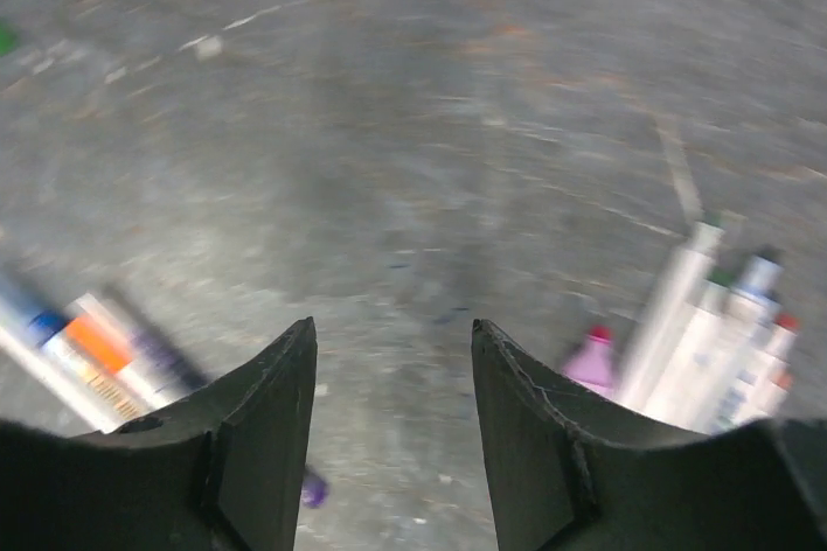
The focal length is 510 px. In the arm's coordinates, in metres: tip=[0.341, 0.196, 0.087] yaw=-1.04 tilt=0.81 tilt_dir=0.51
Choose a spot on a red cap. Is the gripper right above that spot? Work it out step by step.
Red cap: at (600, 332)
Spot straight below the gripper: (392, 296)
Gap right in the picture ~ 0.095 m
Gap up in the picture ~ -0.016 m
Picture right, in the arm's axes = (cos(yaw), sin(yaw)) = (cos(-1.04), sin(-1.04)) = (0.506, -0.862)
Picture up, in the arm's axes = (-sin(yaw), cos(yaw)) = (0.862, 0.506)
Move = gap right * picture right + gap up * picture up = 0.095 * (0.506, -0.862) + (-0.016) * (0.862, 0.506) = (0.034, -0.090) m
Goal = tip + move = (0.341, 0.196) + (0.034, -0.090) = (0.375, 0.106) m
Distance to move = sqrt(0.034**2 + (-0.090)**2) = 0.096 m
Lined up (within 0.02 m)? 0.096 >= 0.02, so no
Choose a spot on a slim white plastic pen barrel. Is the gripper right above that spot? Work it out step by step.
Slim white plastic pen barrel: at (693, 256)
Spot straight below the gripper: (392, 296)
Gap right in the picture ~ 0.135 m
Gap up in the picture ~ 0.018 m
Picture right, in the arm's axes = (cos(yaw), sin(yaw)) = (cos(-1.04), sin(-1.04)) = (0.506, -0.862)
Picture up, in the arm's axes = (-sin(yaw), cos(yaw)) = (0.862, 0.506)
Move = gap right * picture right + gap up * picture up = 0.135 * (0.506, -0.862) + 0.018 * (0.862, 0.506) = (0.084, -0.107) m
Goal = tip + move = (0.341, 0.196) + (0.084, -0.107) = (0.425, 0.089) m
Distance to move = sqrt(0.084**2 + (-0.107)**2) = 0.136 m
Lined up (within 0.02 m)? 0.136 >= 0.02, so no
